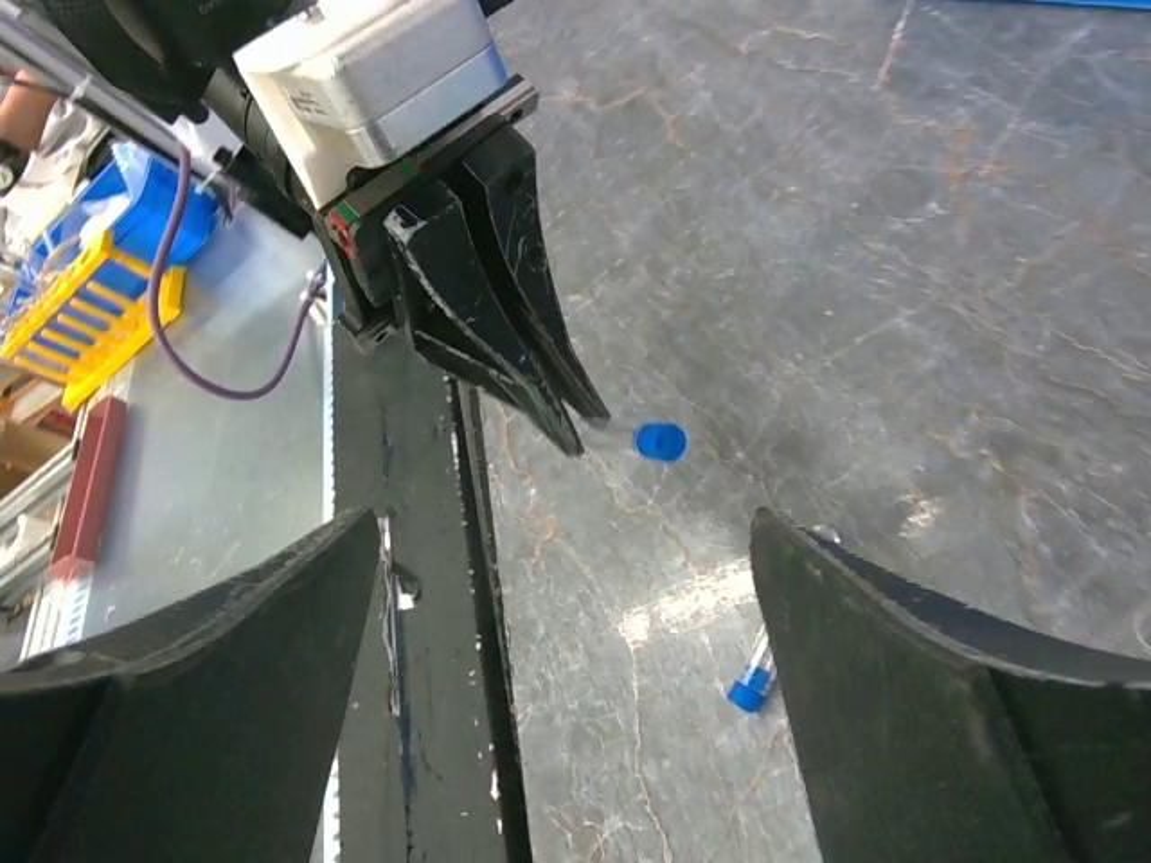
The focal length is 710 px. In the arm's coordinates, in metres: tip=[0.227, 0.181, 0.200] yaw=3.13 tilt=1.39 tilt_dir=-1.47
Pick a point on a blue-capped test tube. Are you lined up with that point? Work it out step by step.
Blue-capped test tube: at (749, 693)
Where the gripper would land if it went straight down: (809, 663)
Offset right in the image: about -0.025 m
Offset up in the image: about -0.010 m
Image right, in the arm's axes = (cos(yaw), sin(yaw)) = (cos(3.13), sin(3.13)) = (-1.000, 0.012)
Image up, in the arm's axes = (-sin(yaw), cos(yaw)) = (-0.012, -1.000)
Move = offset right * image right + offset up * image up = -0.025 * (-1.000, 0.012) + (-0.010) * (-0.012, -1.000) = (0.025, 0.010) m
Goal = tip + move = (0.227, 0.181) + (0.025, 0.010) = (0.252, 0.191) m
Distance to move = sqrt(0.025^2 + 0.010^2) = 0.027 m
Lined up (within 0.02 m)? 0.027 >= 0.02, so no
